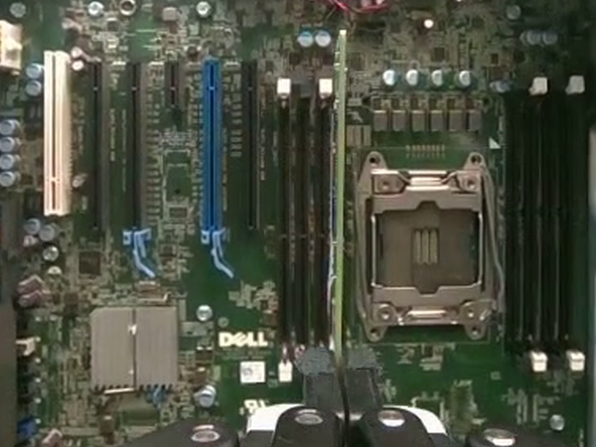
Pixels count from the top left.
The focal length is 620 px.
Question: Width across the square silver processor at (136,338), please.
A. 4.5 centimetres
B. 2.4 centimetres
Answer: A

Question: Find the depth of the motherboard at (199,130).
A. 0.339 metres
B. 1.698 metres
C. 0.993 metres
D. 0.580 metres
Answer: A

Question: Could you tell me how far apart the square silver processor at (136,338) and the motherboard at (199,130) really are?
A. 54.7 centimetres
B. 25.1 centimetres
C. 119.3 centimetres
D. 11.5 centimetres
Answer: D

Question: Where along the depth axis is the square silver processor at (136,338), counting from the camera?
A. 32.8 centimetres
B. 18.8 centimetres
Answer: A

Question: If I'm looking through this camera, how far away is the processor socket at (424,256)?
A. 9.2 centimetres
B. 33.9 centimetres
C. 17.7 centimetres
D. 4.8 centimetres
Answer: B

